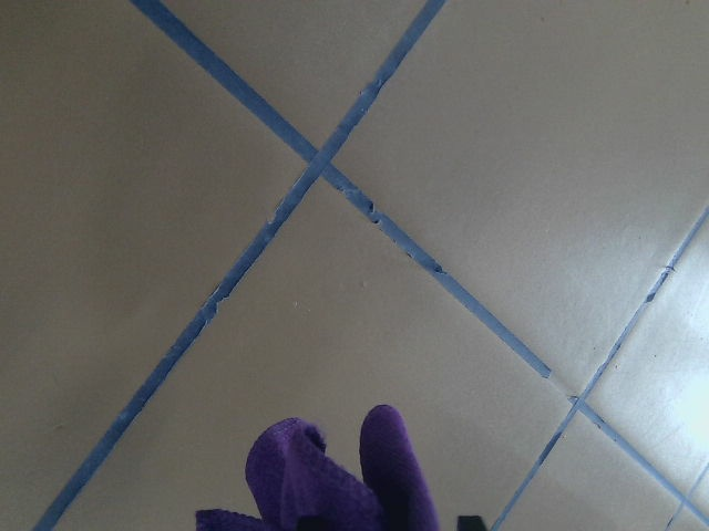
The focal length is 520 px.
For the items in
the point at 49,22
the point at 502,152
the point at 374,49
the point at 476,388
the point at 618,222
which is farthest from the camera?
the point at 618,222

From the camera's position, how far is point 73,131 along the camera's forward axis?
0.242 metres

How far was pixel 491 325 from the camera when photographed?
17.01 inches

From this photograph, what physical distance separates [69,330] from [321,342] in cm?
15.1

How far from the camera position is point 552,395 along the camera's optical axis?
508mm

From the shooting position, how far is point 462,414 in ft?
1.462

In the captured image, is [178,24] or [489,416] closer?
[178,24]

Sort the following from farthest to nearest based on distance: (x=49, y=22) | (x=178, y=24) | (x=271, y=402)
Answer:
(x=271, y=402) > (x=178, y=24) > (x=49, y=22)

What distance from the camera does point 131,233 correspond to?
0.268 m

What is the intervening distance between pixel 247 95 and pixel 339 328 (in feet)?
0.527

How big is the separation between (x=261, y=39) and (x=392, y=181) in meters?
0.119

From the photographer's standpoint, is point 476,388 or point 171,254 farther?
point 476,388

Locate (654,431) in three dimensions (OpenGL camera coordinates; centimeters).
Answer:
(37.8, -20.7, -64.9)

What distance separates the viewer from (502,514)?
524 millimetres

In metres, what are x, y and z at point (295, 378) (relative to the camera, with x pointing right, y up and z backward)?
(-0.040, -0.074, -0.346)

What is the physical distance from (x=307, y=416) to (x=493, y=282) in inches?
7.15

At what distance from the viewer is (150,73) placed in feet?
0.824

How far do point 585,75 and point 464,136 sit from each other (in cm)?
12.7

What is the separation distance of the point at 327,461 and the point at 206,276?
0.529ft

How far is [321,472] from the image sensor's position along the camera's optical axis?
0.161 metres

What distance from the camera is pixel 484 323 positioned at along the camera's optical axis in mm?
427

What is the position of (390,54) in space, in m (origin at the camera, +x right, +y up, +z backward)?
(0.022, 0.130, -0.313)
